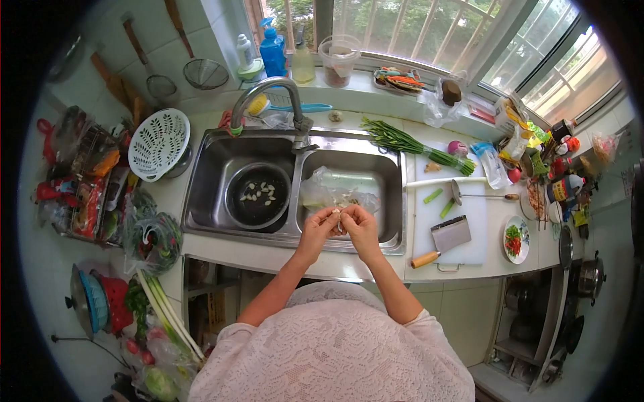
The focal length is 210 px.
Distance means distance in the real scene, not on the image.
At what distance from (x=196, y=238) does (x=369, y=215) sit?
0.577m

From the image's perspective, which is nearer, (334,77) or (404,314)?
(404,314)

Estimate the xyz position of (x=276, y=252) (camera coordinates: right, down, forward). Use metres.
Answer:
(-0.174, 0.124, 0.608)

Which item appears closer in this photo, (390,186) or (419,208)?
(419,208)

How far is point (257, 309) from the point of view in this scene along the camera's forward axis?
348 mm

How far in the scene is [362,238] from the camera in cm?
39.5

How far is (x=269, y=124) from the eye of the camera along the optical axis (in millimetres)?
539

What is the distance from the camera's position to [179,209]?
60.5 centimetres

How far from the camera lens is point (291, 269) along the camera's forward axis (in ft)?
1.243

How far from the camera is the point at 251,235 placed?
0.617 m

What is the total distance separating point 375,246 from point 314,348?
0.765ft

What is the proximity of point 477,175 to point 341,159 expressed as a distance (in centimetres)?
54.3

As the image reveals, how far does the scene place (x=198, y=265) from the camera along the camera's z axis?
2.615 feet

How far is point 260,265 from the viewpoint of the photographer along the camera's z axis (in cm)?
60.2

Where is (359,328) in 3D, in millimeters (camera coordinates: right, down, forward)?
(40, 179, 279)

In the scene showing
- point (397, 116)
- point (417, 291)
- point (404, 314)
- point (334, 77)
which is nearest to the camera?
point (404, 314)

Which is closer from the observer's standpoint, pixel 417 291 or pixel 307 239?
pixel 307 239

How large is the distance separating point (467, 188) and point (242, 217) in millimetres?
884

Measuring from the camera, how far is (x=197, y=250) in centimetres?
58.9

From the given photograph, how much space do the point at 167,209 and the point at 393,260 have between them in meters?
0.817

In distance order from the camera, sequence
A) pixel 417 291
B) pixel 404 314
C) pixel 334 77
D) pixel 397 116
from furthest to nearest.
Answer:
pixel 417 291 > pixel 397 116 > pixel 334 77 > pixel 404 314

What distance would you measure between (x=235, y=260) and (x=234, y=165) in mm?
456

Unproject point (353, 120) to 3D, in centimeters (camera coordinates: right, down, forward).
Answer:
(7.7, -33.7, 71.1)
